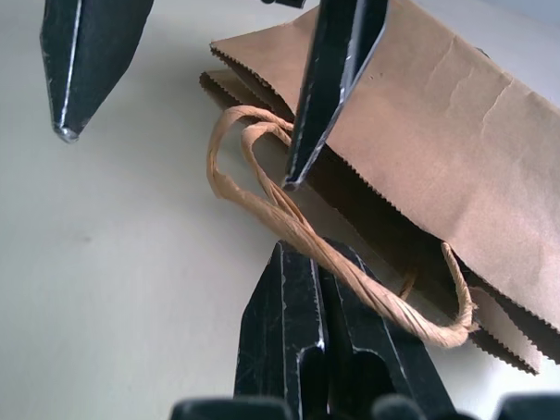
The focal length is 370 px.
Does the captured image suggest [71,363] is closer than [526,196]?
Yes

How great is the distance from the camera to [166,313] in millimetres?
127

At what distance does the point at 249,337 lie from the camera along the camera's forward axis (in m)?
0.06

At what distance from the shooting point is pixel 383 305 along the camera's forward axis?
64 mm

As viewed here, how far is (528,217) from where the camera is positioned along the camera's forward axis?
152 millimetres

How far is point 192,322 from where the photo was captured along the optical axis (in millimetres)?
127

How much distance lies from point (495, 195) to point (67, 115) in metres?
0.16

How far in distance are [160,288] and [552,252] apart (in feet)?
0.50

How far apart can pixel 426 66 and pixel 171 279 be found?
17.0cm

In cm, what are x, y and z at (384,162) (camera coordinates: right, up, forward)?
(4.4, 2.0, 15.2)

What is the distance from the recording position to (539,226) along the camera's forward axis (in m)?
0.15

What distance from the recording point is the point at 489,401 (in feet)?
0.42

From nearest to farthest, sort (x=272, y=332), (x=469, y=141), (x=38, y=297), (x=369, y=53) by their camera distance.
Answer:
(x=272, y=332) < (x=369, y=53) < (x=38, y=297) < (x=469, y=141)

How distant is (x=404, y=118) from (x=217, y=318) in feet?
0.41

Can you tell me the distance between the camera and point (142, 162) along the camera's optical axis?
165mm

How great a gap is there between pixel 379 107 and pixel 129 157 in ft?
0.39

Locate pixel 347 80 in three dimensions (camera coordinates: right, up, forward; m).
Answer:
(0.015, 0.029, 0.080)

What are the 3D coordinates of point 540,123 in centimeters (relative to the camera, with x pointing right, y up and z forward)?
(13.2, 4.4, 18.2)

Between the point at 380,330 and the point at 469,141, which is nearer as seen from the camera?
the point at 380,330

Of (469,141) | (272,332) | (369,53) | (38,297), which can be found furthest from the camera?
(469,141)

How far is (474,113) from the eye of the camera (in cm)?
18.3

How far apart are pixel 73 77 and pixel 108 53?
0.02 m

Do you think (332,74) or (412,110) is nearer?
(332,74)
